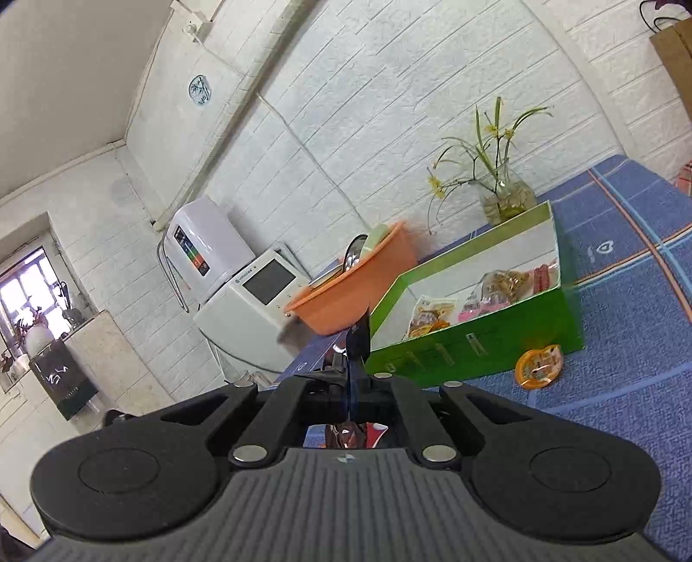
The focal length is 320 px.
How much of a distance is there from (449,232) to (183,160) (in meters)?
0.999

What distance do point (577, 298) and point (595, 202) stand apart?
10.23 inches

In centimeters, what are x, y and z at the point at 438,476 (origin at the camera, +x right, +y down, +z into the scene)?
(1.7, 3.6, 5.1)

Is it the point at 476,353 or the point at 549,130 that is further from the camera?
the point at 549,130

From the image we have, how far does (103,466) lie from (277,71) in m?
0.921

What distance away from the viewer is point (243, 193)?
1.012 meters

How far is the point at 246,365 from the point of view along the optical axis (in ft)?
3.609

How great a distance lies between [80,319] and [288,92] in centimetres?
110.0

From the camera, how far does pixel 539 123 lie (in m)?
0.517

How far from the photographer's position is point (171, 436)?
2.10 inches

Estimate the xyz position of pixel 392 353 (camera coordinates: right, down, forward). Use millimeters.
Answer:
(47, 75, 332)

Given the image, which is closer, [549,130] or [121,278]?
[549,130]

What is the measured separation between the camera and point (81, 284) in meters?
0.940

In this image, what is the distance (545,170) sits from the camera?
1.846 feet

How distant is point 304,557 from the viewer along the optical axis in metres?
0.033

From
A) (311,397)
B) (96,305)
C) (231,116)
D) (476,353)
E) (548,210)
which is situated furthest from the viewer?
(96,305)

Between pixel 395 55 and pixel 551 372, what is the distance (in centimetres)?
67.8

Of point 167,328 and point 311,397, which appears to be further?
point 167,328

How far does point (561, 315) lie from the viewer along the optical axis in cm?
21.3

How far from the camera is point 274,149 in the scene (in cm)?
86.4

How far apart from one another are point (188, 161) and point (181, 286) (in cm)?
48.3

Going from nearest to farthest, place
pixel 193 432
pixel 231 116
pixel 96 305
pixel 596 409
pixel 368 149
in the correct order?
pixel 193 432
pixel 596 409
pixel 368 149
pixel 231 116
pixel 96 305

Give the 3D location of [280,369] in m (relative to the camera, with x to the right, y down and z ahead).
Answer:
(-0.219, 0.284, 1.007)
